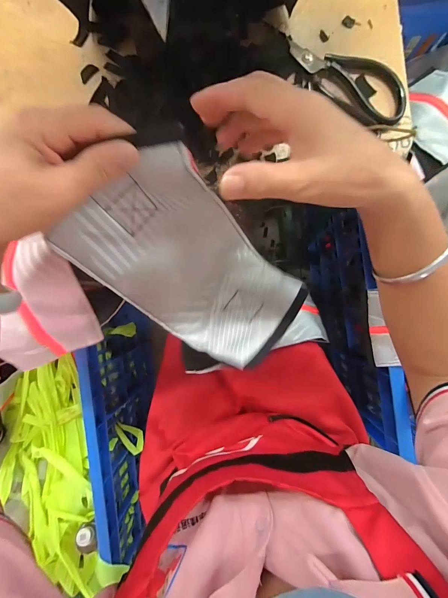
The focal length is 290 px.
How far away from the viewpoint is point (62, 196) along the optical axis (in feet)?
0.617

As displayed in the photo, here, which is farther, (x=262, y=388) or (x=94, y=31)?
(x=262, y=388)

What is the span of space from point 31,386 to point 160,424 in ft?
1.141

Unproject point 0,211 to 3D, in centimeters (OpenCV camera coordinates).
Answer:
(-13.1, -5.1, 17.2)

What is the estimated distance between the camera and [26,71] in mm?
347

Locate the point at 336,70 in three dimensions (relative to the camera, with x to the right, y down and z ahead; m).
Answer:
(0.125, -0.253, 0.325)

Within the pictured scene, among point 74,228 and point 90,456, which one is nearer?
point 74,228

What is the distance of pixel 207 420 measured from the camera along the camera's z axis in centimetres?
52.0

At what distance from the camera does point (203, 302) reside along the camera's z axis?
327mm

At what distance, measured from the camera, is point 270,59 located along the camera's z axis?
0.331 metres

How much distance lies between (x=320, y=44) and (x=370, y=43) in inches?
2.18

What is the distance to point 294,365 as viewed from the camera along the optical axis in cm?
51.6

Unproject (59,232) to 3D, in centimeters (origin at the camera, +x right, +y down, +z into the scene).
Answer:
(-12.6, -5.1, 22.5)

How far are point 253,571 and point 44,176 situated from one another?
294 mm

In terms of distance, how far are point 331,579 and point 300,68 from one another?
0.456 metres

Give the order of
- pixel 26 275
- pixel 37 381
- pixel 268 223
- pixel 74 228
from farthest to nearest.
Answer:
pixel 268 223 → pixel 37 381 → pixel 26 275 → pixel 74 228

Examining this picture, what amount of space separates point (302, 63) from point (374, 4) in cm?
10.6

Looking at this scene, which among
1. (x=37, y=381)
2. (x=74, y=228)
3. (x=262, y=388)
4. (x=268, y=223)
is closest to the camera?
(x=74, y=228)

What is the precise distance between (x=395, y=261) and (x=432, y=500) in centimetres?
17.7

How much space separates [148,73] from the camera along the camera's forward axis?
336mm

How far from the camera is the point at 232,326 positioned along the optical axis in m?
0.320

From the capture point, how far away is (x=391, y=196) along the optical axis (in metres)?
0.196

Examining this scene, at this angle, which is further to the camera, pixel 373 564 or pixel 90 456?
pixel 90 456
